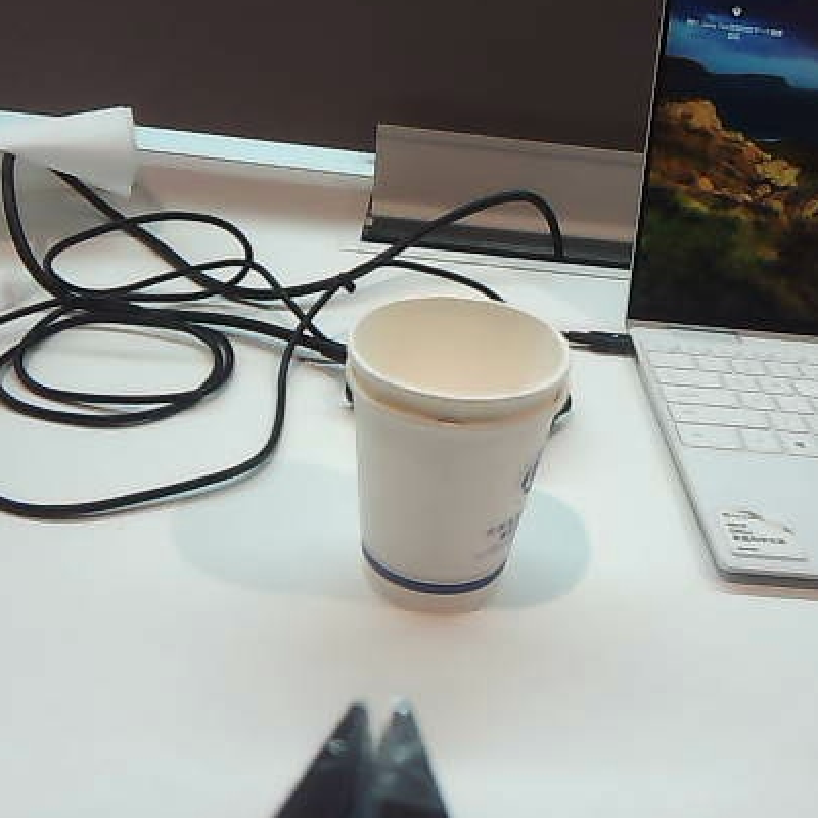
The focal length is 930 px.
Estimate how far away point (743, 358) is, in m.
0.513
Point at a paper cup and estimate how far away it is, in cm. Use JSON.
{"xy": [455, 450], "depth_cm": 28.4}
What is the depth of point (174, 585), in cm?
32.6
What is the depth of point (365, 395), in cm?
28.6
